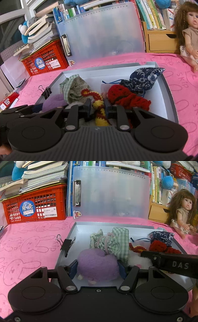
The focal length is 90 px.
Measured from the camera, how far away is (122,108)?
0.09 metres

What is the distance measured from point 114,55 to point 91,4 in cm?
23.3

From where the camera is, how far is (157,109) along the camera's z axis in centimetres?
13.3

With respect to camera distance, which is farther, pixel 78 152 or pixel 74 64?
pixel 74 64

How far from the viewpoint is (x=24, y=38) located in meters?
0.40

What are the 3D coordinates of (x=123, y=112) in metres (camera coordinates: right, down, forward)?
(0.023, 0.031, 0.078)

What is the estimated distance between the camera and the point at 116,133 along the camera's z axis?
0.05 metres

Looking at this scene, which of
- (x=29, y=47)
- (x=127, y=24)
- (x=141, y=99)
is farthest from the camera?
(x=29, y=47)

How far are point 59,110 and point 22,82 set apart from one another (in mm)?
551

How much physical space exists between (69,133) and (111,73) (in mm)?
214

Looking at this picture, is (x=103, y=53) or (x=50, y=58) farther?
(x=50, y=58)

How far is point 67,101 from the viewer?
16.5cm

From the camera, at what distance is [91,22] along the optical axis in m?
0.30

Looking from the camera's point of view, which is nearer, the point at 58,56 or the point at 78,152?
the point at 78,152

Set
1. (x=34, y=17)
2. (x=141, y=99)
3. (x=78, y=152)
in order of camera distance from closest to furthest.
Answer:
(x=78, y=152) < (x=141, y=99) < (x=34, y=17)

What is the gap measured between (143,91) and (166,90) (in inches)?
1.86

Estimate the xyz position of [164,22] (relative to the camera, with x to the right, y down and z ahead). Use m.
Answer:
(0.291, -0.249, 0.268)

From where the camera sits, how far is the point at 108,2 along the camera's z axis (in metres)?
0.27

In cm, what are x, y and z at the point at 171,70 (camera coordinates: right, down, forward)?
(20.8, -2.4, 20.0)

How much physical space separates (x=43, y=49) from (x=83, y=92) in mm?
363

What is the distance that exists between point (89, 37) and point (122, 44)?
0.434ft

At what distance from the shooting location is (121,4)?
24.0 centimetres

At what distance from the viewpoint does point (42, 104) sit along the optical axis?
0.607 ft
